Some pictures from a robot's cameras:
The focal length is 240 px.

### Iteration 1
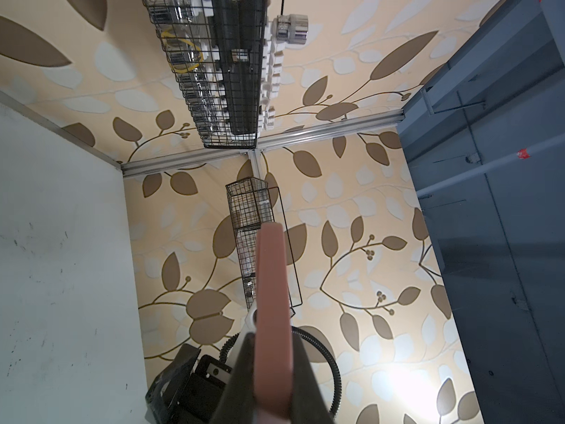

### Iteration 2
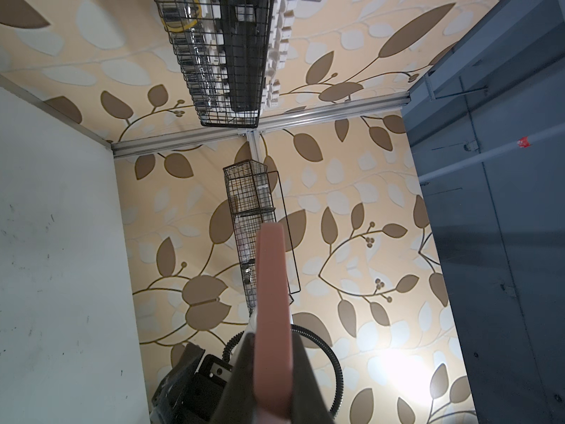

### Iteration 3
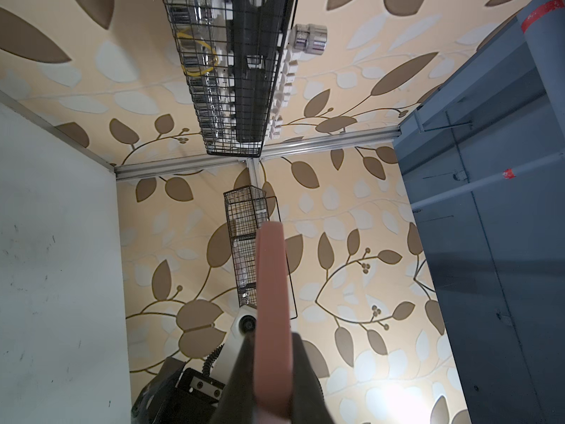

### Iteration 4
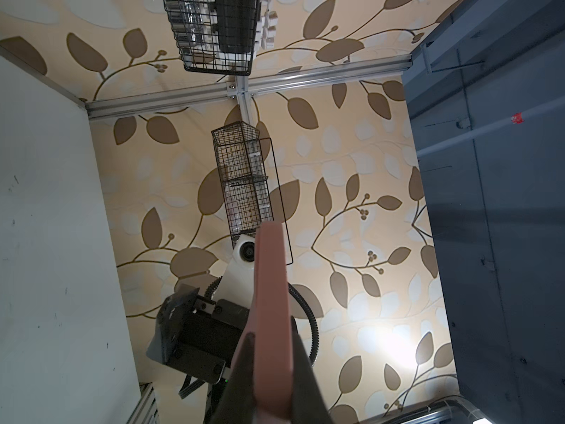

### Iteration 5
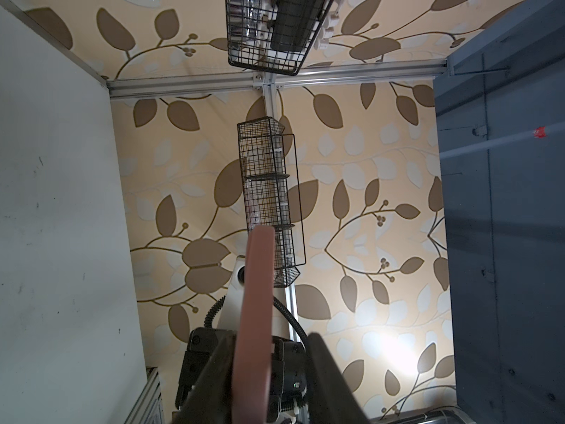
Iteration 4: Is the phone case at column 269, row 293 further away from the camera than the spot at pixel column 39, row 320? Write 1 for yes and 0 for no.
0

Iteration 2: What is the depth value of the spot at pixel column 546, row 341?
2356mm.

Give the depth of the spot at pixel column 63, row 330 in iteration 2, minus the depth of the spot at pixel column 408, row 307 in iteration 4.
-374mm.

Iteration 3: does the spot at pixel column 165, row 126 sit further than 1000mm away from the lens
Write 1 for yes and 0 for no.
0

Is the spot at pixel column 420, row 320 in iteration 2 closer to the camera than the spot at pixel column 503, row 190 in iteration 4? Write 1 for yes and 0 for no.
1

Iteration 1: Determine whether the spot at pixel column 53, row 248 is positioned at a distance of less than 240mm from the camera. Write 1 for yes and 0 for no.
0

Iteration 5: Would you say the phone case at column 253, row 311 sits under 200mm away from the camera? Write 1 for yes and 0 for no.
1

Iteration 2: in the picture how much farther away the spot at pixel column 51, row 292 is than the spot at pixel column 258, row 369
317mm.

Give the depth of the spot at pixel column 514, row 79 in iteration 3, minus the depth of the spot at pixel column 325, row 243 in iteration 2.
1511mm.

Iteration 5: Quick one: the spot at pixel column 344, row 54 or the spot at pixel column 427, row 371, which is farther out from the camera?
The spot at pixel column 427, row 371.

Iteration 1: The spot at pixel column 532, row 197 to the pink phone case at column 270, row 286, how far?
3211mm.

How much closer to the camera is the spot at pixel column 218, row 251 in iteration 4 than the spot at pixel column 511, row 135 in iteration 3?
1651mm.

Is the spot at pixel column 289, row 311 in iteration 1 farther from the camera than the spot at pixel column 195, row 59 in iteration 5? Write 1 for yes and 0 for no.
0

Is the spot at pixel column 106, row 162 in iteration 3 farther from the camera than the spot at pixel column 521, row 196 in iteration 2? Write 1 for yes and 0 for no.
0

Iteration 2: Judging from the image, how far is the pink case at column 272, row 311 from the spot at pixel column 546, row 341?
3562mm.

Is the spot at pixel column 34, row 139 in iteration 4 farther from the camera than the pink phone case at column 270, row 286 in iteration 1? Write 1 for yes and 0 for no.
1

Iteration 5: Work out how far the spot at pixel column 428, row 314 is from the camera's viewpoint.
776mm.

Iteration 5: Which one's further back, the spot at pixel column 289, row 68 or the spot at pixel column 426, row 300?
The spot at pixel column 426, row 300.

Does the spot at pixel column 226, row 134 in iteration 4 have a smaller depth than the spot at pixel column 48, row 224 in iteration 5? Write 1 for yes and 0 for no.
0

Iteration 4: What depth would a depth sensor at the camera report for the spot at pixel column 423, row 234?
782mm.

